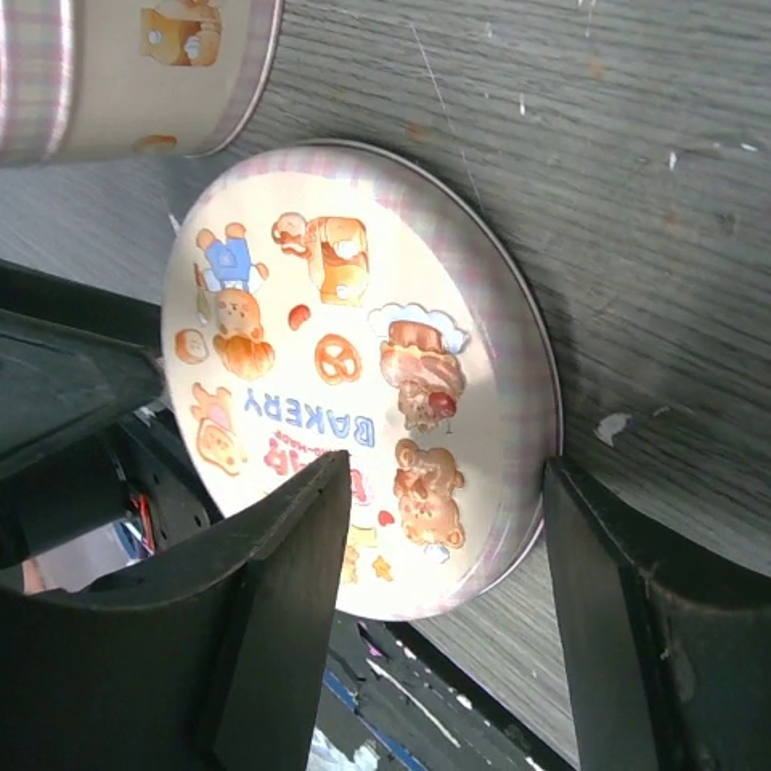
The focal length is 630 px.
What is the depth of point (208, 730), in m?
0.070
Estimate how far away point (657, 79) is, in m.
0.111
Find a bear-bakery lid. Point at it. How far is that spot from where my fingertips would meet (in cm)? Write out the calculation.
Where the fingertips would meet: pixel (444, 468), depth ≈ 14.9 cm
Bear-bakery lid: pixel (346, 312), depth ≈ 15.3 cm
Ahead = object depth - fingertip depth = 15.3 - 14.9 = 0.4 cm
Right of the fingertips ≈ -2.4 cm
Down from the fingertips ≈ -3.7 cm
Total distance = √(ahead² + right² + down²) = √(0.4² + (-2.4)² + (-3.7)²) = 4.4 cm
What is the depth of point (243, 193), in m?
0.161
